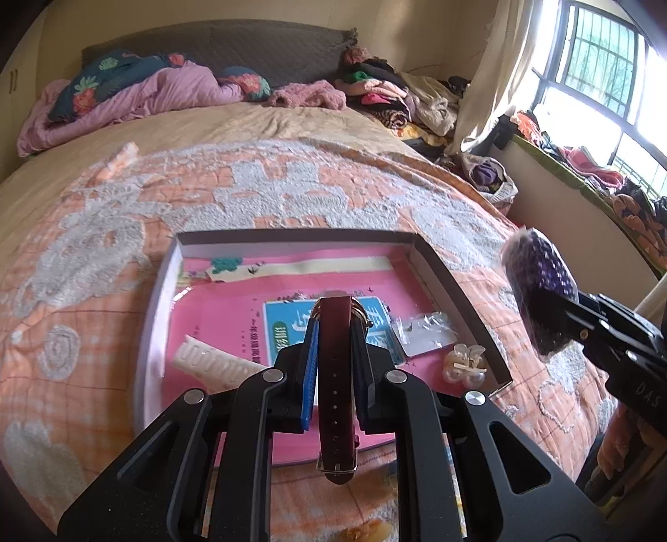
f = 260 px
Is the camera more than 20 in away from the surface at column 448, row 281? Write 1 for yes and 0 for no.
0

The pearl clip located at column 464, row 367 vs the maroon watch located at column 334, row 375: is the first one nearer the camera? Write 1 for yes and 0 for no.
0

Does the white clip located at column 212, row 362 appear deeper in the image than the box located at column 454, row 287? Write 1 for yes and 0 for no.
0

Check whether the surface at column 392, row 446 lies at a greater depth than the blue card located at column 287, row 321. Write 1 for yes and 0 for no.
0

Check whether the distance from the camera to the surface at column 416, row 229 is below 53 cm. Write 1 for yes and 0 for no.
1

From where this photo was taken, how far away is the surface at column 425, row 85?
Roughly 1.396 m.

